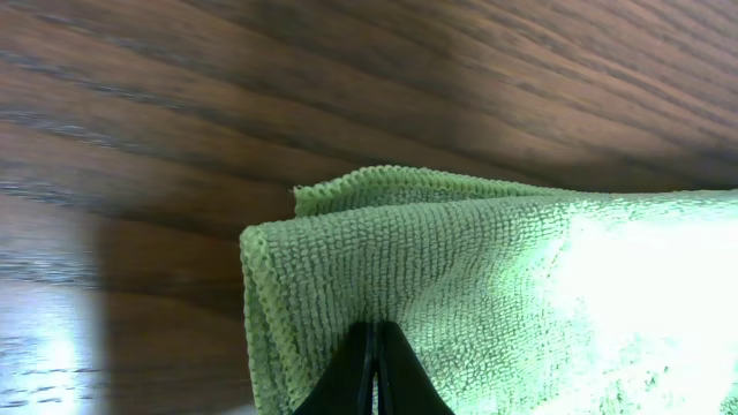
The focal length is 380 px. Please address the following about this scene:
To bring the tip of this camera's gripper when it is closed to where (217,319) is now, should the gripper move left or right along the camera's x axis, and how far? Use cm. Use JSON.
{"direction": "left", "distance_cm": 3.4}

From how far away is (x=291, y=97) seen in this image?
0.086m

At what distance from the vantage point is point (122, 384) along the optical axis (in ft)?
0.260

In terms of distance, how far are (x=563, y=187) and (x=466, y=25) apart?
6.0cm

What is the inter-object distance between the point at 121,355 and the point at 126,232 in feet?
0.087

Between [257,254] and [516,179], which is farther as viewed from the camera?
[516,179]

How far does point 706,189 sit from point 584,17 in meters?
0.096

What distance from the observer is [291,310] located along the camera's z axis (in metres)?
0.086

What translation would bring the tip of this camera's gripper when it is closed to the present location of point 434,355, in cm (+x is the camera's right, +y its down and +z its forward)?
(1.8, 0.7, 0.8)

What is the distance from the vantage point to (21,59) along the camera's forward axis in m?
0.067

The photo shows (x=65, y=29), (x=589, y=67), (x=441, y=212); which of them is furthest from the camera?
(x=589, y=67)

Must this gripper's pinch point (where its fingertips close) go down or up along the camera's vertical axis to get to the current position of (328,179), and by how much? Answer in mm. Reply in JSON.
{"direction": "up", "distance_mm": 41}

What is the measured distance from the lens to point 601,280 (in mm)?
125

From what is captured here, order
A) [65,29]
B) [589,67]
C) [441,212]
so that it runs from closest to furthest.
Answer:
[65,29] < [441,212] < [589,67]

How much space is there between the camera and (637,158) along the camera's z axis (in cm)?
13.5

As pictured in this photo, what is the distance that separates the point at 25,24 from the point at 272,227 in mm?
58

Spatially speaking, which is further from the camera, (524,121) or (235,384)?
(524,121)

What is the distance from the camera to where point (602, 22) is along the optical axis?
0.121 m

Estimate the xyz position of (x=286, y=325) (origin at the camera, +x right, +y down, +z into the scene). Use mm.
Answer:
(-20, 27, 87)

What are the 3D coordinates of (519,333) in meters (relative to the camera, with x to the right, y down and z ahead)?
(0.046, 0.039, 0.115)

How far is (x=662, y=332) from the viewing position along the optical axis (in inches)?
5.80

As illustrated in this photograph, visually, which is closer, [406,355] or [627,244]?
[406,355]

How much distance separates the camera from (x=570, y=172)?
123 millimetres

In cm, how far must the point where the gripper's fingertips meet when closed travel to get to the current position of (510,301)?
4.5

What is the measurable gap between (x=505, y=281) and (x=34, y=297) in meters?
0.111

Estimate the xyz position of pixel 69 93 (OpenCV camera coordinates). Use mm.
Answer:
(-58, -22, 71)
